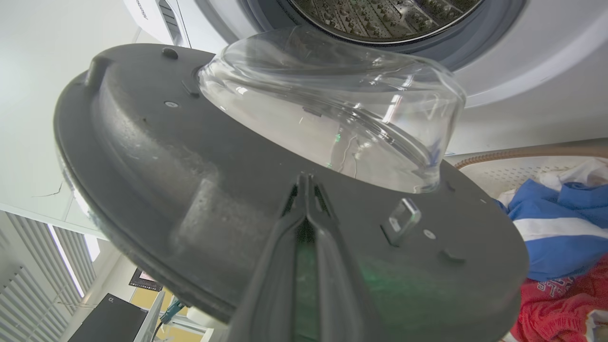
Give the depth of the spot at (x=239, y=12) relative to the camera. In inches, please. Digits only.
14.0
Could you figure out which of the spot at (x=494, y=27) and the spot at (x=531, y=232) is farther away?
spot at (x=531, y=232)
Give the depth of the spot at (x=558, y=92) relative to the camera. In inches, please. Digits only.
11.4
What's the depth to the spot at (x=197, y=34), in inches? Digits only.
16.2
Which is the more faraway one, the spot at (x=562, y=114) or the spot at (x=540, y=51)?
spot at (x=562, y=114)
